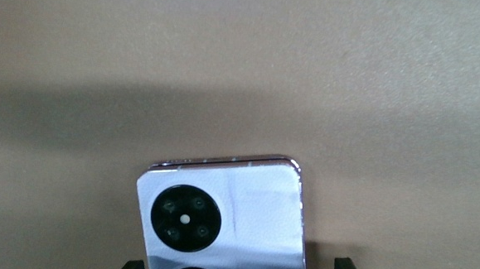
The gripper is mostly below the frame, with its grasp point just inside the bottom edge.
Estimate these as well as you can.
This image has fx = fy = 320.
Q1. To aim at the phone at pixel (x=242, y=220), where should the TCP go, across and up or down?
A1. Right: 0.1 inches, then up: 1.2 inches.

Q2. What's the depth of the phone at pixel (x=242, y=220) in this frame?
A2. Approximately 5.4 inches.

